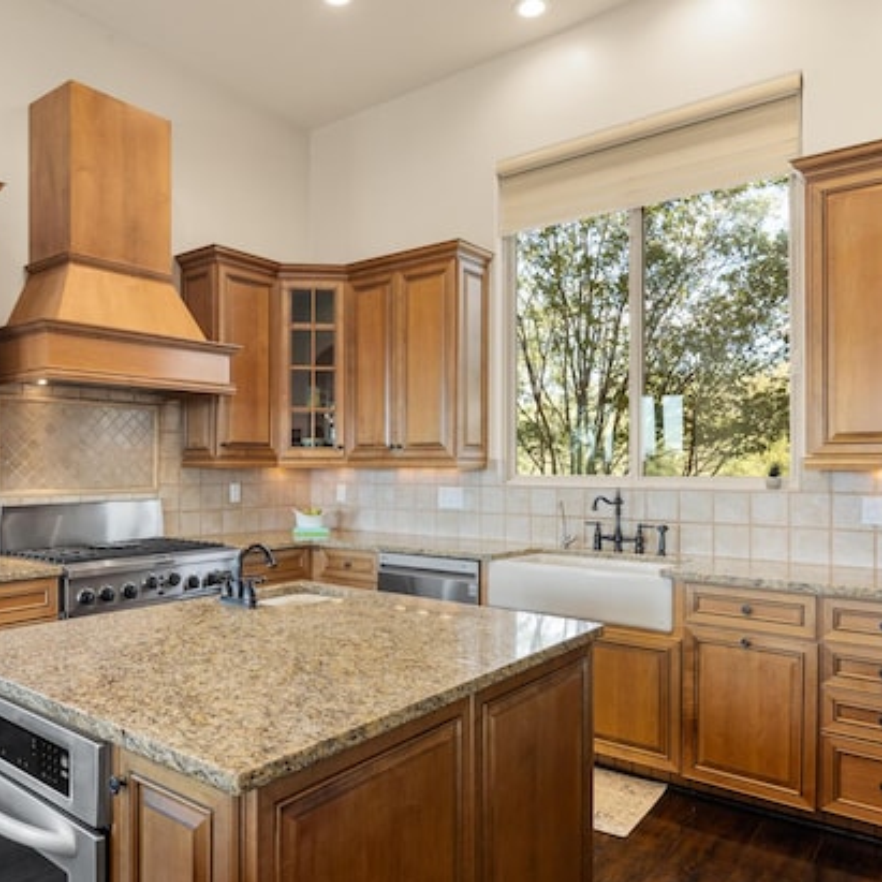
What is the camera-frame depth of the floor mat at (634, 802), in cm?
308.6
